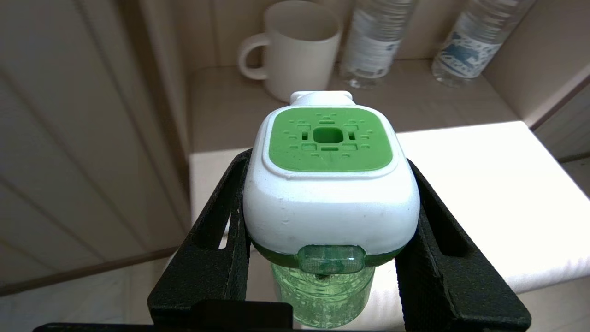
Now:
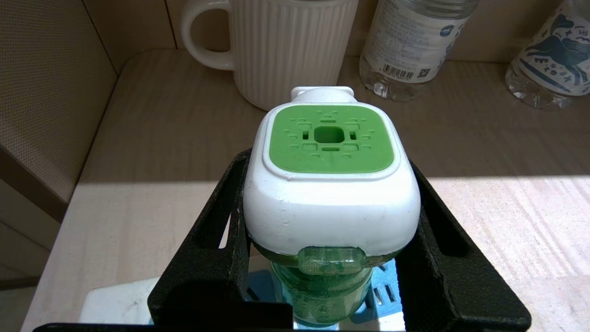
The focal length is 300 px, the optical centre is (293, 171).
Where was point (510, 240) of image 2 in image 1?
[435, 162]
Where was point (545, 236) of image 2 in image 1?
[454, 158]
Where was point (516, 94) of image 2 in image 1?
[438, 79]
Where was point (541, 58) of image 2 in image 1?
[448, 57]
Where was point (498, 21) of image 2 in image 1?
[422, 34]
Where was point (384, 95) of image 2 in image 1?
[357, 86]
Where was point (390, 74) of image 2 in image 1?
[360, 73]
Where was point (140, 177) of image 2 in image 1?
[226, 146]
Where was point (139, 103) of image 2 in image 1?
[210, 104]
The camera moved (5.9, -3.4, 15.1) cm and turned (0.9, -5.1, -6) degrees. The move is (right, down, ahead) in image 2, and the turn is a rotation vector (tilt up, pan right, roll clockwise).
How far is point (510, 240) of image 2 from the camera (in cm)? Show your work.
Match in image 1: (435, 162)
Lens distortion: small
With the camera's turn undone = (435, 162) rotated by (-0.9, 5.1, 6) degrees = (469, 183)
Parallax in y = 183 - 240 = -57 px
Pixels from centre = 183 - 171 = 12 px
Depth = (focal length * move down - pixels from centre * move ahead) / parallax = (300 * (-3.4) - 12 * 15.1) / (-57) = (-1020 - 181.2) / (-57) = -1201.2 / (-57) = 21.1 cm
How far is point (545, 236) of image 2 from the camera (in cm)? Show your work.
Match in image 1: (454, 158)
Lens distortion: small
With the camera's turn undone = (454, 158) rotated by (-0.9, 5.1, 6) degrees = (490, 181)
Parallax in x = 490 - 545 = -55 px
Pixels from centre = 490 - 293 = 197 px
Depth = (focal length * move right - pixels from centre * move ahead) / parallax = (300 * 5.9 - 197 * 15.1) / (-55) = (1770 - 2974.7) / (-55) = -1204.7 / (-55) = 21.9 cm
